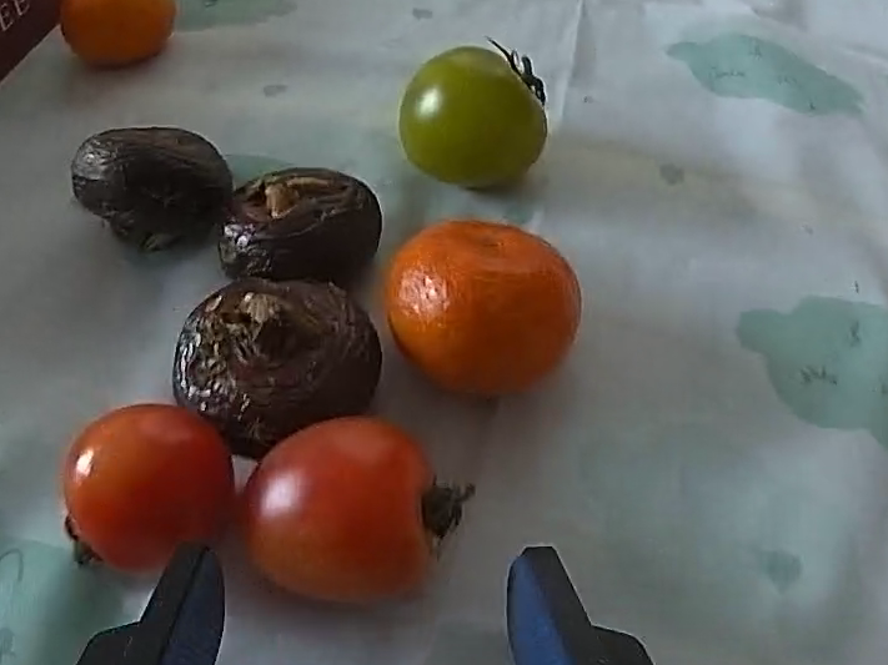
Which of the glossy red tomato at [152, 467] or the orange at [478, 298] does not have the other one to its left, from the camera's view?
the glossy red tomato
For someone standing across from the camera and looking straight back at it, is the green fruit at [471, 112] to the right or left of the glossy red tomato at [152, 467]?
left
If this photo were flipped upside down, would the green fruit at [471, 112] appear above the glossy red tomato at [152, 467]?
no
